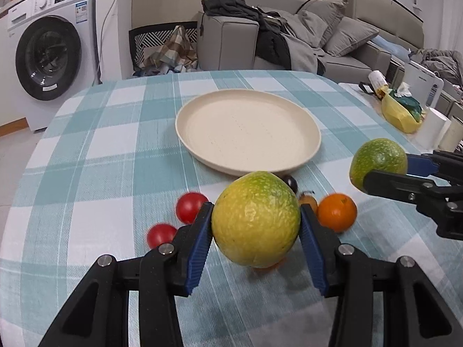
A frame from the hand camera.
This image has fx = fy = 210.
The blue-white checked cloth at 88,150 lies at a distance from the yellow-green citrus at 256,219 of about 27.3 centimetres.
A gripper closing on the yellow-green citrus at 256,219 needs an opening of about 4.3 centimetres.
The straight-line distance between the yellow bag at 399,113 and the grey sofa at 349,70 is 82.7 centimetres.
